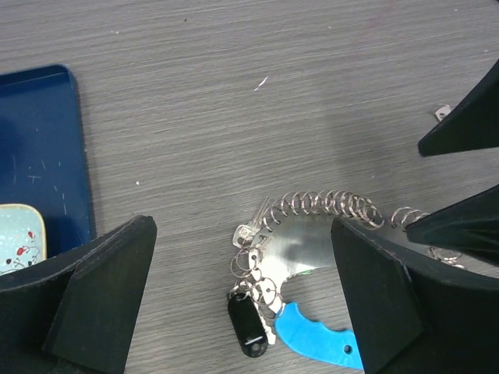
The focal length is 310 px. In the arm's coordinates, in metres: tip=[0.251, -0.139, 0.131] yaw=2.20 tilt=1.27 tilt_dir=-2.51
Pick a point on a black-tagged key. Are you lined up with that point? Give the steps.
Black-tagged key: pixel (245, 317)
Spot straight below the gripper: (243, 263)
Gap right in the image ~ 0.002 m
Gap up in the image ~ -0.042 m
Image right, in the arm's axes = (cos(yaw), sin(yaw)) = (cos(2.20), sin(2.20)) = (-0.589, 0.808)
Image up, in the arm's axes = (-sin(yaw), cos(yaw)) = (-0.808, -0.589)
Move = gap right * image right + gap up * image up = 0.002 * (-0.589, 0.808) + (-0.042) * (-0.808, -0.589) = (0.033, 0.026) m
Target = tip + move = (0.251, -0.139) + (0.033, 0.026) = (0.284, -0.113) m
Length of the move = sqrt(0.033**2 + 0.026**2) = 0.042 m
Lined up (within 0.02 m)? 0.042 >= 0.02, so no
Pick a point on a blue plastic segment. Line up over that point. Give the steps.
Blue plastic segment: pixel (310, 339)
Spot straight below the gripper: (243, 263)
Gap right in the image ~ 0.052 m
Gap up in the image ~ -0.058 m
Image right, in the arm's axes = (cos(yaw), sin(yaw)) = (cos(2.20), sin(2.20)) = (-0.589, 0.808)
Image up, in the arm's axes = (-sin(yaw), cos(yaw)) = (-0.808, -0.589)
Move = gap right * image right + gap up * image up = 0.052 * (-0.589, 0.808) + (-0.058) * (-0.808, -0.589) = (0.016, 0.076) m
Target = tip + move = (0.251, -0.139) + (0.016, 0.076) = (0.267, -0.063) m
Length of the move = sqrt(0.016**2 + 0.076**2) = 0.078 m
Already lined up (within 0.02 m)? 0.078 >= 0.02, so no
